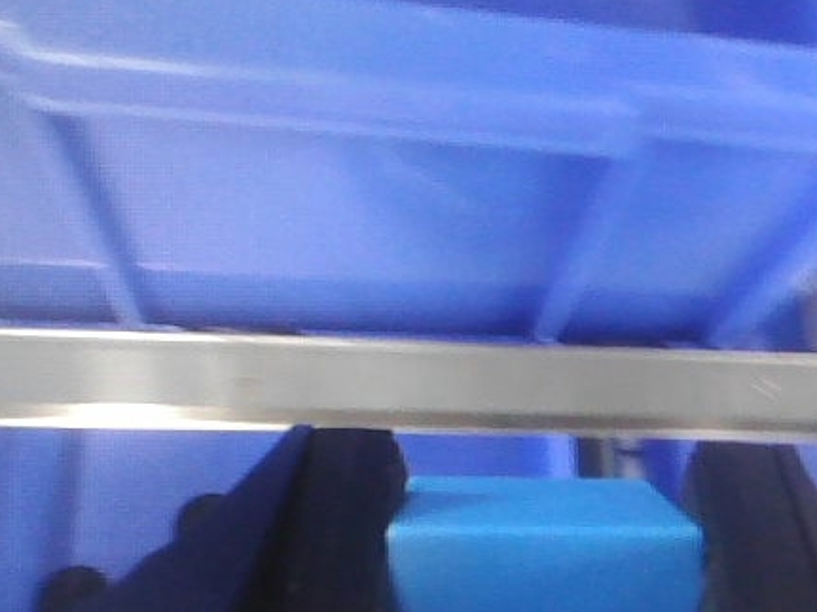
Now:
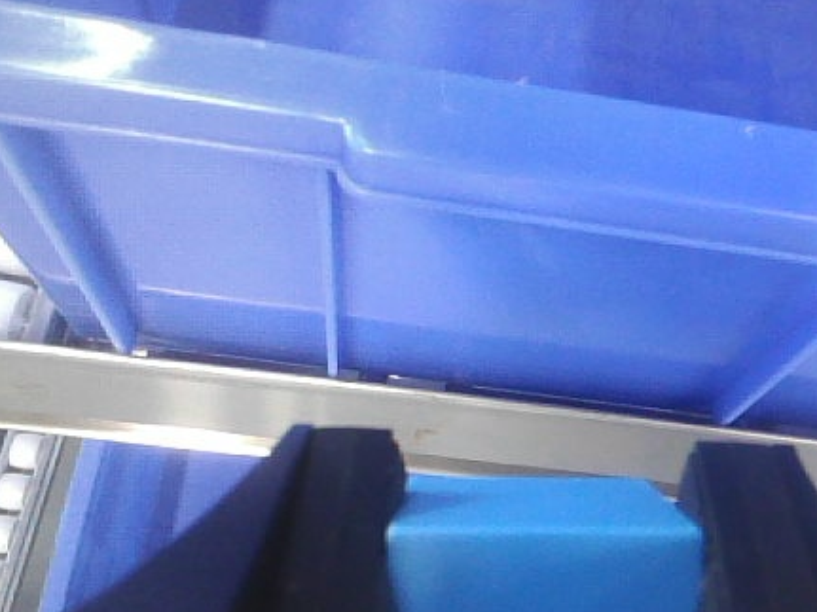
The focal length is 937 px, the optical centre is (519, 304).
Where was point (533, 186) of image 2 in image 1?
[215, 83]
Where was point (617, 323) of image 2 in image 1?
[400, 242]
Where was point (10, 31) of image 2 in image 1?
out of view
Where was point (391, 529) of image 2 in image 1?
on the gripper
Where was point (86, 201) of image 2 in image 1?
out of view
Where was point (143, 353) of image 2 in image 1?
out of view
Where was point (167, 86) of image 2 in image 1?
out of view
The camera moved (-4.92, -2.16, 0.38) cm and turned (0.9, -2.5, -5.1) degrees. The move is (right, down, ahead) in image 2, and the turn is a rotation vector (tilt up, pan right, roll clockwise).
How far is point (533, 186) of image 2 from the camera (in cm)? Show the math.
In image 1: (215, 83)
Lens distortion: small
Corrected for the turn = (215, 83) rotated by (-0.9, 2.5, 5.1) degrees = (280, 77)
Shift in x = 280 - 533 = -253 px
Pixels from centre = 280 - 519 = -239 px
Depth = (focal length * move right - pixels from centre * move ahead) / shift = (937 * (-4.92) - (-239) * 0.38) / (-253) = (-4610.04 - (-90.82)) / (-253) = -4519.22 / (-253) = 17.9 cm
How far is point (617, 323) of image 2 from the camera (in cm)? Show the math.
In image 1: (400, 242)
Lens distortion: small
Corrected for the turn = (400, 242) rotated by (-0.9, 2.5, 5.1) degrees = (447, 249)
Shift in x = 447 - 617 = -170 px
Pixels from centre = 447 - 519 = -72 px
Depth = (focal length * move right - pixels from centre * move ahead) / shift = (937 * (-4.92) - (-72) * 0.38) / (-170) = (-4610.04 - (-27.36)) / (-170) = -4582.68 / (-170) = 27.0 cm
